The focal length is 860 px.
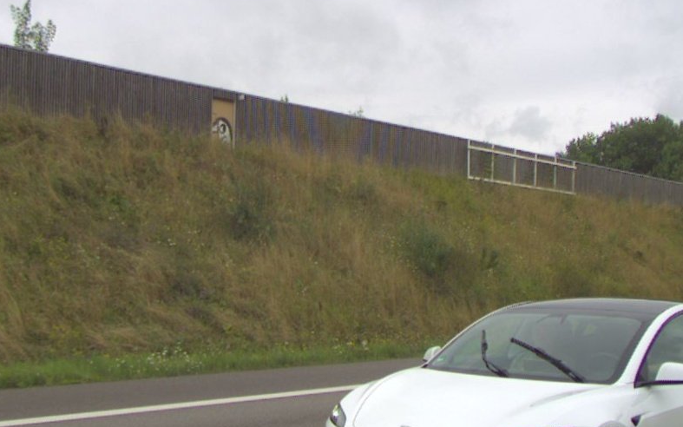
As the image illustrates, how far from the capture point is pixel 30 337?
16.0m

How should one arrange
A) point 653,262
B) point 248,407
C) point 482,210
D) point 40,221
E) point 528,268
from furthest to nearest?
point 653,262 > point 482,210 > point 528,268 > point 40,221 > point 248,407

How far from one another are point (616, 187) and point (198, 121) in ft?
105

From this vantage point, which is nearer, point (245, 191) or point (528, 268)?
point (245, 191)

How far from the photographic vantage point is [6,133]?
76.5ft

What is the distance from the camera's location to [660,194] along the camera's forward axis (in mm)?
59039

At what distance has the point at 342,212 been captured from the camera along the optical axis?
1177 inches

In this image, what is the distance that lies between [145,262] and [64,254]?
2017 millimetres

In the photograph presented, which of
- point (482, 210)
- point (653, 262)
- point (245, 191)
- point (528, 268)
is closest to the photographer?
point (245, 191)

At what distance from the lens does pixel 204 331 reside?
19050mm

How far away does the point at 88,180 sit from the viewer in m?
23.0

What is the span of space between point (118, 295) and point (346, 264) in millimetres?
8783

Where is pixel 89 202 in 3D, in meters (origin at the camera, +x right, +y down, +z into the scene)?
(-6.63, -0.29, 22.16)

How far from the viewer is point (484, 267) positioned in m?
31.0

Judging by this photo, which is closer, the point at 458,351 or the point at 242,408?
the point at 458,351

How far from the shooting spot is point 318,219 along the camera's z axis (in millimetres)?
28209

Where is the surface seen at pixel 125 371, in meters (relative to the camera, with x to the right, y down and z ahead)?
(-3.65, 2.55, 14.09)

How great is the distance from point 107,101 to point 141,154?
340cm

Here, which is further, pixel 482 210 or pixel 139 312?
pixel 482 210

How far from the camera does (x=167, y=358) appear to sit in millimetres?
14827

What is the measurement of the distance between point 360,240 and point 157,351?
1068 centimetres

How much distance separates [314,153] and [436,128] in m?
10.3

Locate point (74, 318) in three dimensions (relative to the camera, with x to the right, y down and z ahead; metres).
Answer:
(-5.60, 2.11, 17.45)
